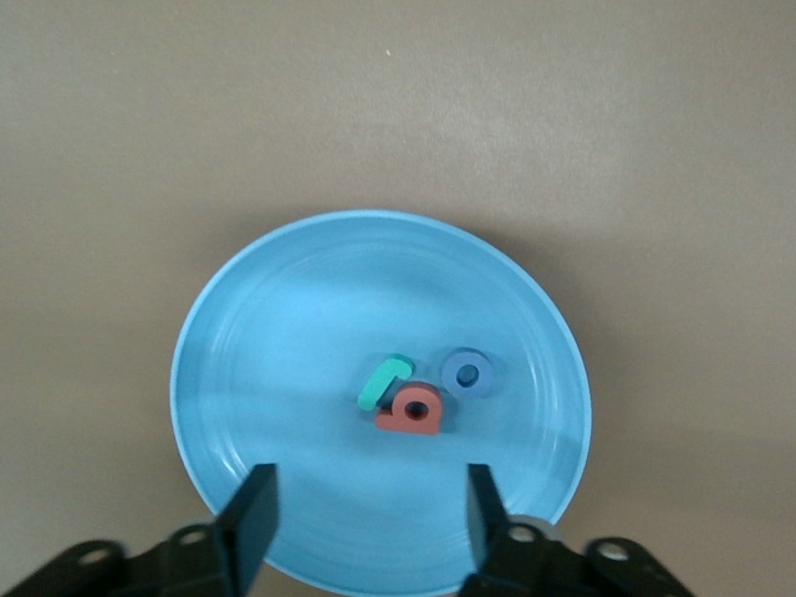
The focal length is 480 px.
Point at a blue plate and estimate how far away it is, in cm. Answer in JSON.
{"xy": [275, 361], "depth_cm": 24.4}
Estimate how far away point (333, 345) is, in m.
0.240
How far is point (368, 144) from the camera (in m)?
0.222
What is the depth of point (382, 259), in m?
0.225
